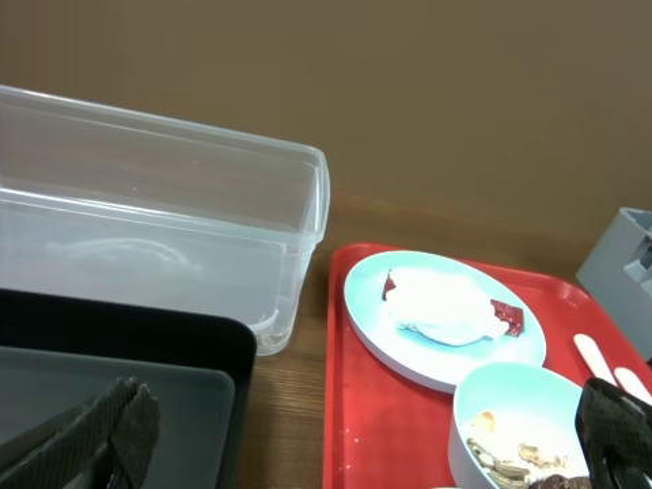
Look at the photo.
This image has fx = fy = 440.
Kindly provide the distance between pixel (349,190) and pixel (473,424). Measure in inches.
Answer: I'd say 15.7 inches.
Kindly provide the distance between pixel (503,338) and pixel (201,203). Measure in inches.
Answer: I'd say 12.8 inches.
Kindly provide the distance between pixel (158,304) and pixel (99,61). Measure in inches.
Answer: I'd say 14.6 inches.
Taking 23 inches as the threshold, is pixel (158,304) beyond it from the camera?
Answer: no
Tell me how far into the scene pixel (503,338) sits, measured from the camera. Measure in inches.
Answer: The depth is 15.5 inches.
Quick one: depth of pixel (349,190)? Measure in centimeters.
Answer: Around 63.0 centimeters.
